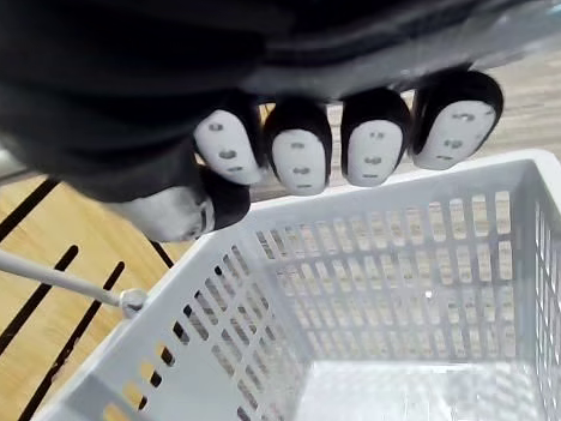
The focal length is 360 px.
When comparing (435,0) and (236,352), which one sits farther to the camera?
(236,352)

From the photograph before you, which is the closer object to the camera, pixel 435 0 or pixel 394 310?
pixel 435 0

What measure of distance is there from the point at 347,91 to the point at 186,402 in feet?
0.83

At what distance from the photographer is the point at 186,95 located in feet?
0.21

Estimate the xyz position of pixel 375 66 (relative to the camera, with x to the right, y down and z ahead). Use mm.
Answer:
(19, -29, 71)

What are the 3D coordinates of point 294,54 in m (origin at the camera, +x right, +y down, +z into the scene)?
(0.003, -0.031, 0.071)

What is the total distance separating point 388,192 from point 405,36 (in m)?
0.21

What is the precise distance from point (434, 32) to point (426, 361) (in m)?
0.35

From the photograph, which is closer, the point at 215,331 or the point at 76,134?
the point at 76,134

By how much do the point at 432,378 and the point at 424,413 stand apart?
0.03 m

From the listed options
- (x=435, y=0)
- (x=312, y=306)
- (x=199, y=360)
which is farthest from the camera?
(x=312, y=306)

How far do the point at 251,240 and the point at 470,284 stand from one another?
0.615ft

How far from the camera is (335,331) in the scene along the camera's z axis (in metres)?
0.36

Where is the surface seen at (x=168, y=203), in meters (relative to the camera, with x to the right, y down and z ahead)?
(-0.027, -0.002, 0.091)

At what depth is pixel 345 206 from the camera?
286 millimetres

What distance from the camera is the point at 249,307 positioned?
323 mm

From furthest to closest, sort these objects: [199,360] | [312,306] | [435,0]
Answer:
[312,306], [199,360], [435,0]

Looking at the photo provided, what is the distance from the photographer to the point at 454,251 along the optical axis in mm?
272

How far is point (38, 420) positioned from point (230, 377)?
135mm

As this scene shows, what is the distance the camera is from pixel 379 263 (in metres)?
0.30

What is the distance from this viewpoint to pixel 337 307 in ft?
1.13

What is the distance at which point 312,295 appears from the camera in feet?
1.14

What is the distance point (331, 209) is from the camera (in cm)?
29.2
